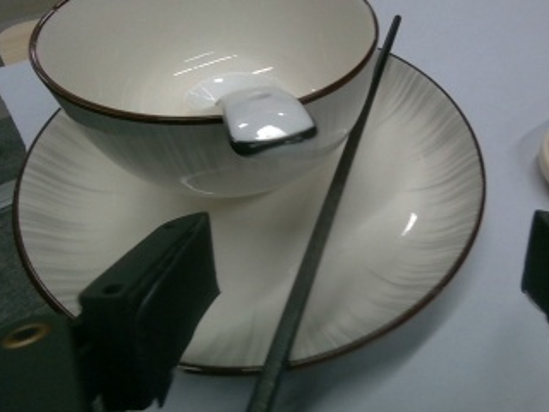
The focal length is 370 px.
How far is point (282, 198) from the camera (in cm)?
16.7
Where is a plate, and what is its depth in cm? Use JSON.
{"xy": [90, 210], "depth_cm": 15.0}
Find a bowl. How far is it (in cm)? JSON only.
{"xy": [144, 64], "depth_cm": 15.9}
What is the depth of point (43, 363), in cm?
5.2
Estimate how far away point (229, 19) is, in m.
0.170
